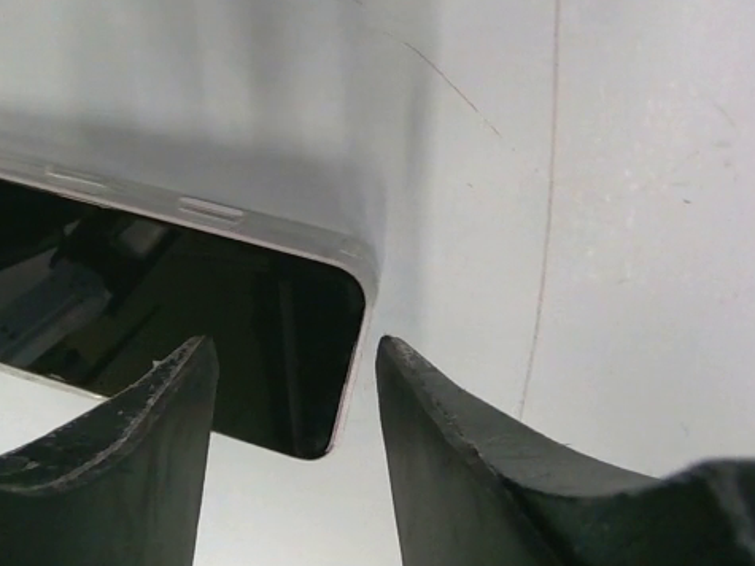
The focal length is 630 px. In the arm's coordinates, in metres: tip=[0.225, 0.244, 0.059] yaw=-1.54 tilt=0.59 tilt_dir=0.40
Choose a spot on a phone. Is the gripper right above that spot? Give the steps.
Phone: pixel (64, 277)
Where the gripper would land: (318, 289)
Offset right in the picture ≈ -0.082 m
Offset up in the picture ≈ -0.002 m
Picture right, in the arm's axes = (cos(yaw), sin(yaw)) = (cos(-1.54), sin(-1.54)) = (0.031, -1.000)
Picture up, in the arm's axes = (-sin(yaw), cos(yaw)) = (1.000, 0.031)
Move = offset right × picture right + offset up × picture up = -0.082 × (0.031, -1.000) + (-0.002) × (1.000, 0.031) = (-0.005, 0.082) m
New position = tip + move = (0.225, 0.244) + (-0.005, 0.082) = (0.220, 0.326) m
Length of the move = √((-0.005)² + 0.082²) = 0.082 m
Lined up (within 0.02 m)? 0.082 ≥ 0.02, so no
